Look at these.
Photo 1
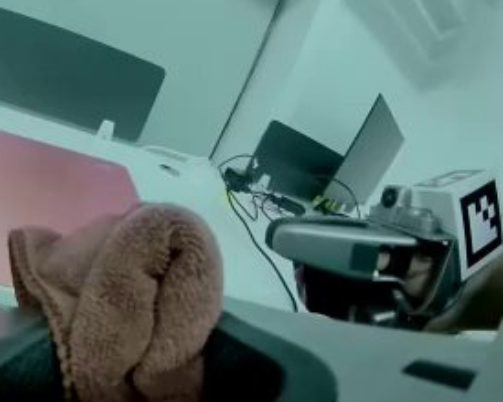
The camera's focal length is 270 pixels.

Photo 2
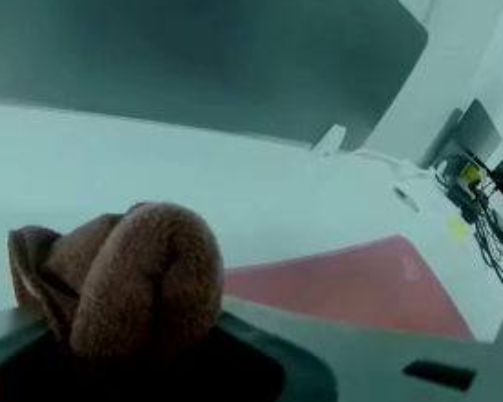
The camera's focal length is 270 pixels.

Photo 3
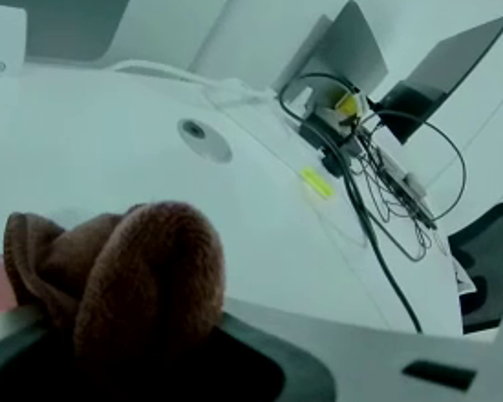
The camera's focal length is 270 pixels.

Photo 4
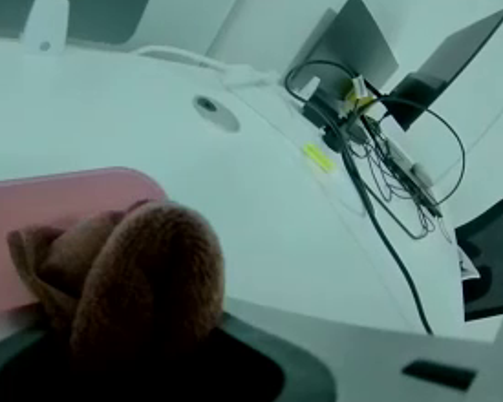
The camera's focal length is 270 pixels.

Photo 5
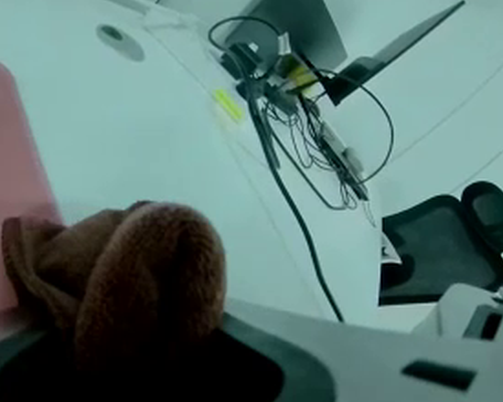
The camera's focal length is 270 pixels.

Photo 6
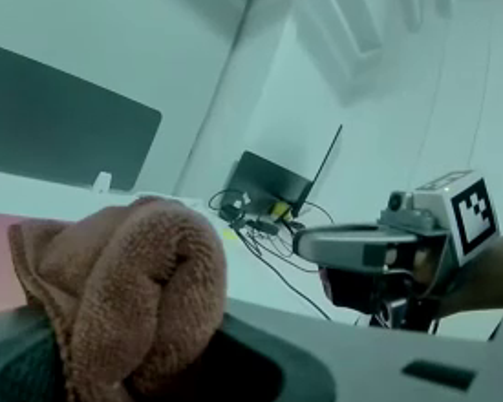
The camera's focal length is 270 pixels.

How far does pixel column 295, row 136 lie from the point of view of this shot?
Pixel column 295, row 136 appears at a camera distance of 146.5 cm.
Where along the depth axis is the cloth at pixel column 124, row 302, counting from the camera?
Measured from the camera, the cloth at pixel column 124, row 302 is 6.6 cm away.
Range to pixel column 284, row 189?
The image puts pixel column 284, row 189 at a depth of 145.3 cm.
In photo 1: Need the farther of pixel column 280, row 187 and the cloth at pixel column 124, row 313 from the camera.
Between the cloth at pixel column 124, row 313 and pixel column 280, row 187, the one that lies farther from the camera is pixel column 280, row 187.
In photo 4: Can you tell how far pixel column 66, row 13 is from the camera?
In camera coordinates, pixel column 66, row 13 has a depth of 17.8 cm.
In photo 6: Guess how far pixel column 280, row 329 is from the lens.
By my estimate, pixel column 280, row 329 is 8.3 cm from the camera.
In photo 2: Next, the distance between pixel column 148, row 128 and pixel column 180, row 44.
Pixel column 148, row 128 and pixel column 180, row 44 sit about 9.6 cm from each other.
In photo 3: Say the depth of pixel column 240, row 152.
From where the picture was taken, pixel column 240, row 152 is about 31.8 cm away.
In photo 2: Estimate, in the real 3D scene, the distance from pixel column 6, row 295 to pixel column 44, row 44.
The actual distance between pixel column 6, row 295 and pixel column 44, row 44 is close to 19.8 cm.
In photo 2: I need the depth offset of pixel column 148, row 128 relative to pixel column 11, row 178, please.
The range offset of pixel column 148, row 128 beyond pixel column 11, row 178 is 13.1 cm.
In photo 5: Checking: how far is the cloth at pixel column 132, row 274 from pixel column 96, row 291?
The estimated distance from pixel column 96, row 291 to the cloth at pixel column 132, row 274 is 1.1 cm.
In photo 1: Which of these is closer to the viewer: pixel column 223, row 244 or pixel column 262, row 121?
From the camera's viewpoint, the closer of pixel column 223, row 244 and pixel column 262, row 121 is pixel column 223, row 244.
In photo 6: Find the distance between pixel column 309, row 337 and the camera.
The range from the camera to pixel column 309, row 337 is 8.0 cm.
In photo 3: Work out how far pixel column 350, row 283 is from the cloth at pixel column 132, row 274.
The direct distance between pixel column 350, row 283 and the cloth at pixel column 132, row 274 works out to 27.7 cm.
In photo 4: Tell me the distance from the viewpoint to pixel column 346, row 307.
The scene depth at pixel column 346, row 307 is 25.7 cm.
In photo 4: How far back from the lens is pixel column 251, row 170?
In camera coordinates, pixel column 251, row 170 has a depth of 29.1 cm.
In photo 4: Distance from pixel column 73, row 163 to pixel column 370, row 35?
Taking depth into account, pixel column 370, row 35 and pixel column 73, row 163 are 80.6 cm apart.
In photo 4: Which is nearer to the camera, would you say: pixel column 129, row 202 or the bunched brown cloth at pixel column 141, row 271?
Of pixel column 129, row 202 and the bunched brown cloth at pixel column 141, row 271, the shallower in depth is the bunched brown cloth at pixel column 141, row 271.
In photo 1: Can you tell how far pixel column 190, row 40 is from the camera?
Measured from the camera, pixel column 190, row 40 is 91.8 cm away.
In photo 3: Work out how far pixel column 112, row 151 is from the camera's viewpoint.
Pixel column 112, row 151 has a depth from the camera of 18.1 cm.
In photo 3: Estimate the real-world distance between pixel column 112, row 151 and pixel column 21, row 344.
Going straight from pixel column 112, row 151 to pixel column 21, row 344 covers 15.7 cm.
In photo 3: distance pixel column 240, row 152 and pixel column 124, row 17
In the real scene, pixel column 240, row 152 and pixel column 124, row 17 are separated by 37.5 cm, point to point.
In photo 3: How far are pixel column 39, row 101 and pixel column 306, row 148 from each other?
The direct distance between pixel column 39, row 101 and pixel column 306, row 148 works out to 32.9 cm.
